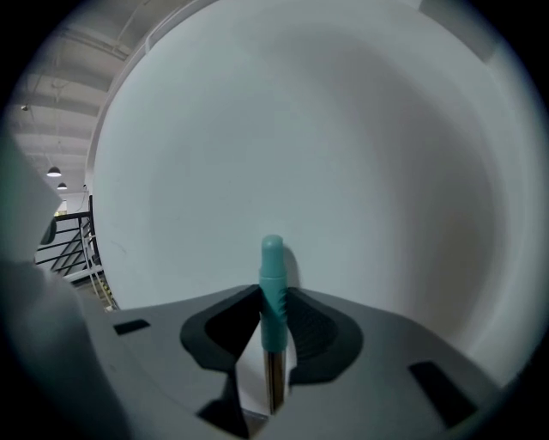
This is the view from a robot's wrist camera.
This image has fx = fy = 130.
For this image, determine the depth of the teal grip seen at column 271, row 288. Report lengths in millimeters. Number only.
97
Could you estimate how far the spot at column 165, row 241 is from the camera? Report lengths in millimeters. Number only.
156
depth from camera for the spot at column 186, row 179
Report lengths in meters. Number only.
0.131
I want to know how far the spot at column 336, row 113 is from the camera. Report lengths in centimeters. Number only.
8.4
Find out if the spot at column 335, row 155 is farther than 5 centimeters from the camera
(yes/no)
yes
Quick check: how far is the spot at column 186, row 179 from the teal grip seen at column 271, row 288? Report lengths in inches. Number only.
5.8
